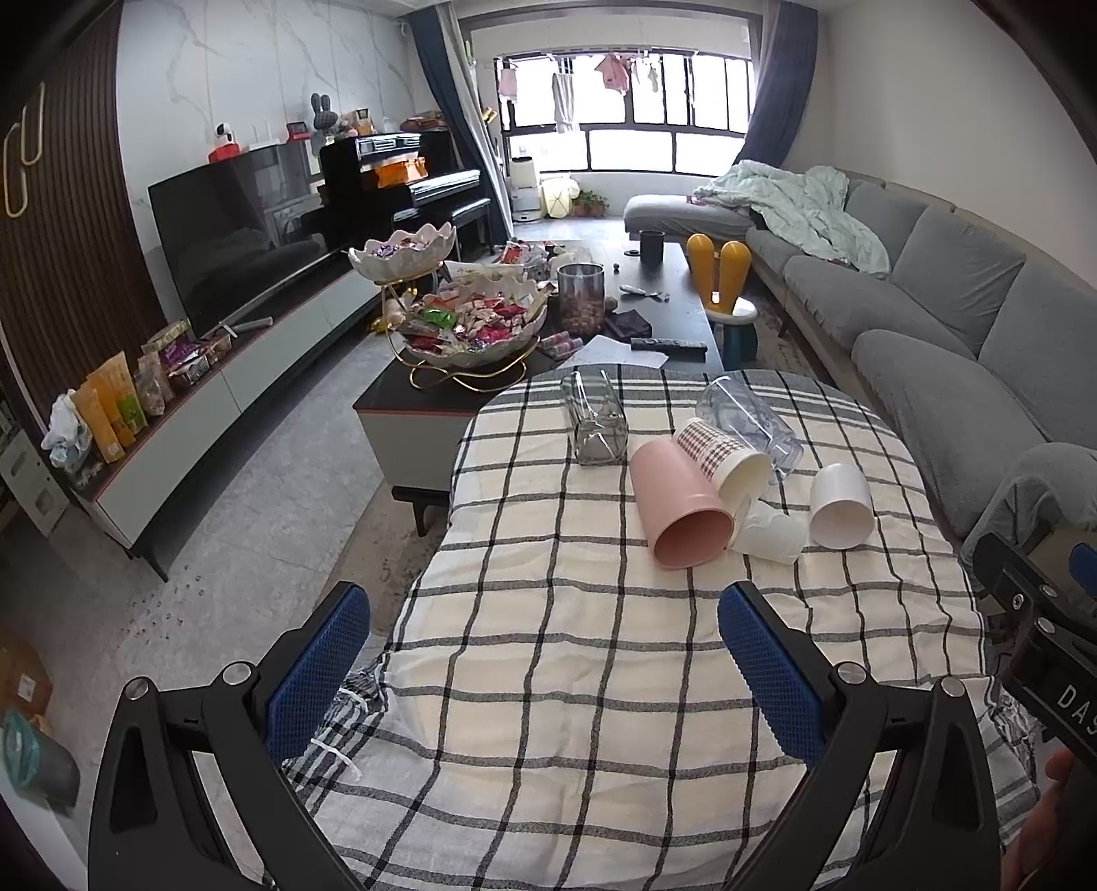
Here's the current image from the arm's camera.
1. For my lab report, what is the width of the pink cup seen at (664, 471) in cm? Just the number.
6.5
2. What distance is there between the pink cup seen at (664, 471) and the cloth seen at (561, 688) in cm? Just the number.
19.3
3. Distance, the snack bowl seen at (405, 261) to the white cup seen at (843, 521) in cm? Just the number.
67.2
